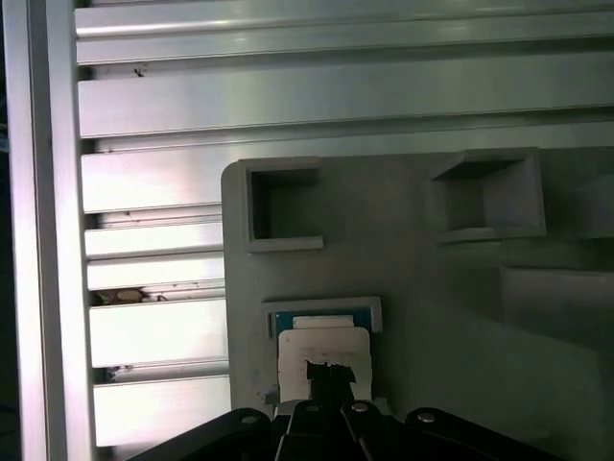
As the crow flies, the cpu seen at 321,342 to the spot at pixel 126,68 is 7.0in.
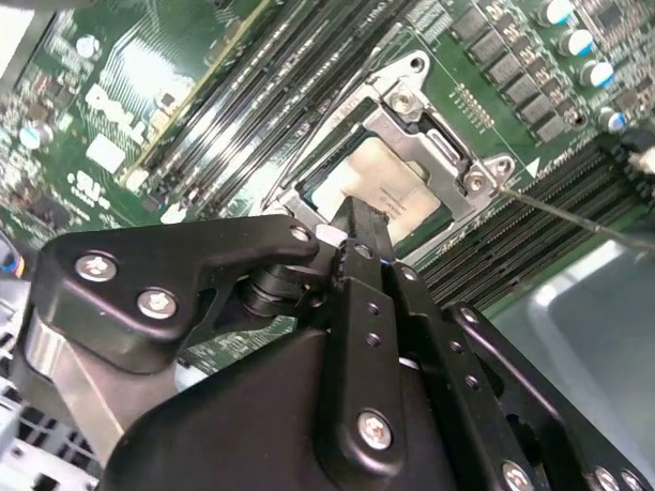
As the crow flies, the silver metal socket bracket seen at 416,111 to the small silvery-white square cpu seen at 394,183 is 1.2in.
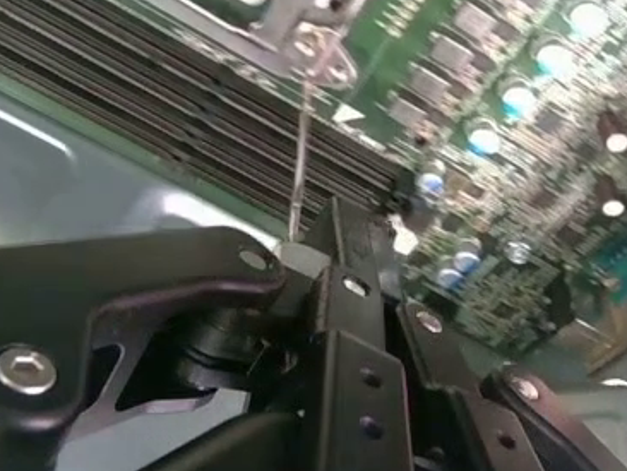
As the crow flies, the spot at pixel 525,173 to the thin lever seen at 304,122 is 2.8in.
